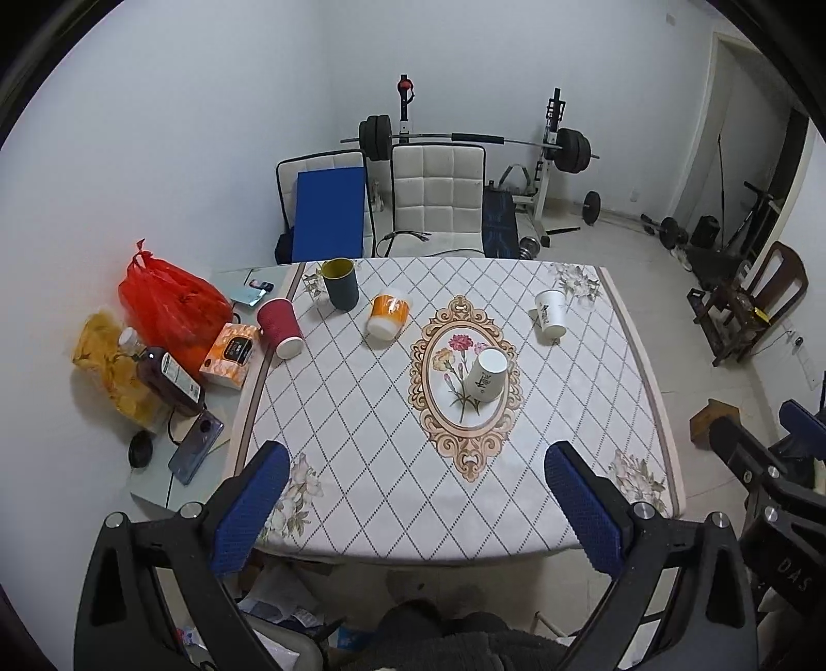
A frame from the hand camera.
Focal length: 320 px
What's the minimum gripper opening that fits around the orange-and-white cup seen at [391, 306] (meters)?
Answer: 0.070 m.
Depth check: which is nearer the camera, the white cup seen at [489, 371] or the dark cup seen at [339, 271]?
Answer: The white cup.
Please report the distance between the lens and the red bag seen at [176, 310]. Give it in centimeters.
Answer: 53.5 cm.
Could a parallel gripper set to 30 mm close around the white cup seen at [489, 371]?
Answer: No.
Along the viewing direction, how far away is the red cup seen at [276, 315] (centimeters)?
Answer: 61.2 cm.
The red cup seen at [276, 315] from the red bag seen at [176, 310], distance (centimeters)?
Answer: 24.0 cm.
